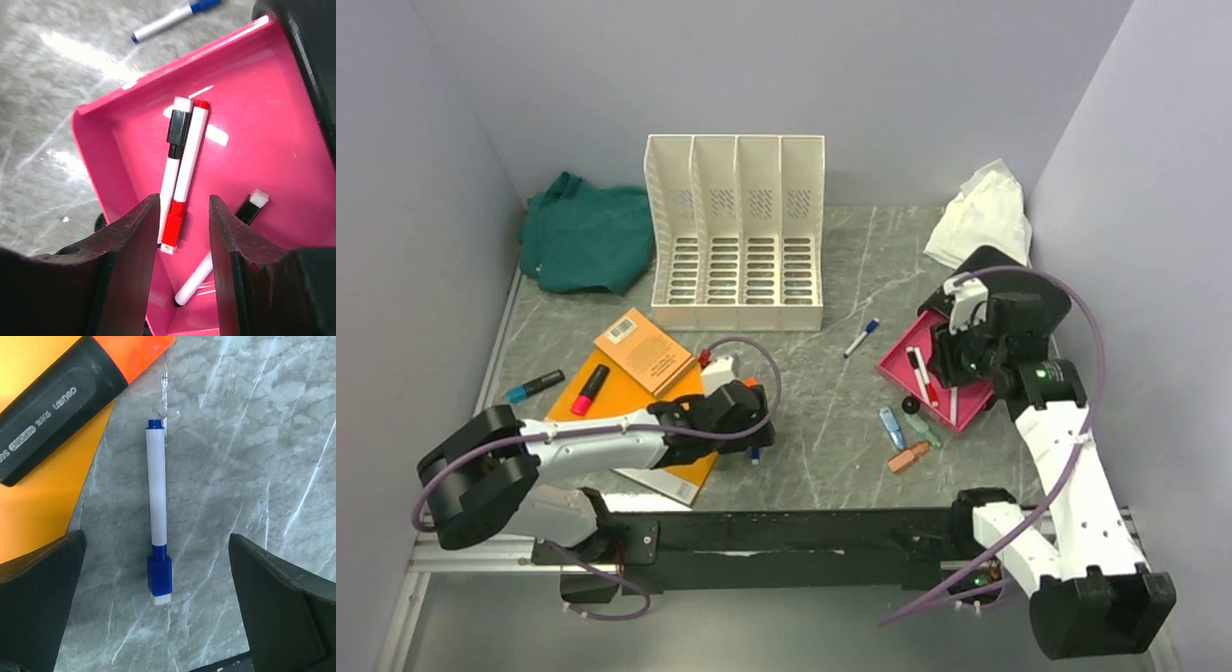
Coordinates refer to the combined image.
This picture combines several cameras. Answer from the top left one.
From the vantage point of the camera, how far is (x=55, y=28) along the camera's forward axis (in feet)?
1.052

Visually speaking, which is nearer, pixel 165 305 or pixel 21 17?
pixel 165 305

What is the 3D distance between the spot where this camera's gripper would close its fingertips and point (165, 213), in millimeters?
53

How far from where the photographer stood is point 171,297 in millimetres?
208

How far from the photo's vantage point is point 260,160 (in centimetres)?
17.7

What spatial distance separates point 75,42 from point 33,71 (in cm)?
6.0

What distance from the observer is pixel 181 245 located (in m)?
0.205

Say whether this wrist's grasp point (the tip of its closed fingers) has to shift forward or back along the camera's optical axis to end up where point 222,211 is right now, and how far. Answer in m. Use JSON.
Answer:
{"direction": "back", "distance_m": 0.038}

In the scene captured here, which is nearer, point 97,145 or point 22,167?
point 97,145

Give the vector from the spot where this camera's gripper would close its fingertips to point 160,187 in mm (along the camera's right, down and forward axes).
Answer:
(-13, -4, 56)

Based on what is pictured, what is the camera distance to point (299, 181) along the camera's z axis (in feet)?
0.561

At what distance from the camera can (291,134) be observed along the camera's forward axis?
167 mm

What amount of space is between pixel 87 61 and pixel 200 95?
19.2 cm

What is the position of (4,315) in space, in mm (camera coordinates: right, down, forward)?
(-22, 20, 39)

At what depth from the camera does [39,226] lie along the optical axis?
1.123ft

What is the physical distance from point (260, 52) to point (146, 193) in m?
0.124

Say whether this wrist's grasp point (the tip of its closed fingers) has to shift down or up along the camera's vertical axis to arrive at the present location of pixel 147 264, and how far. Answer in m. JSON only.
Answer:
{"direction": "down", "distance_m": 0.023}

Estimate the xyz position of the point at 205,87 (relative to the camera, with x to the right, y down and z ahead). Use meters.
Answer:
(0.025, -0.053, 0.178)

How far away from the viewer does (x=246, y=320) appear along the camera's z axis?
59 millimetres

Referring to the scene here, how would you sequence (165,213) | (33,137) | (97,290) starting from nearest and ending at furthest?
(97,290) < (165,213) < (33,137)

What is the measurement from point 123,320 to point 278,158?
0.135 metres

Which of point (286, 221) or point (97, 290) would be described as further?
point (286, 221)

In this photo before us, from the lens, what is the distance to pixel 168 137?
0.186 metres

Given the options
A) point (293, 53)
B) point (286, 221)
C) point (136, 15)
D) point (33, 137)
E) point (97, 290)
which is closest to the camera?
point (97, 290)

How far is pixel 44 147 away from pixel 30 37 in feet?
0.416

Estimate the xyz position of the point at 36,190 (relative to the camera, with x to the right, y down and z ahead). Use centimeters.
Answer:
(-15.5, 2.7, 33.9)

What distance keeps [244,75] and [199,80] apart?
0.095ft
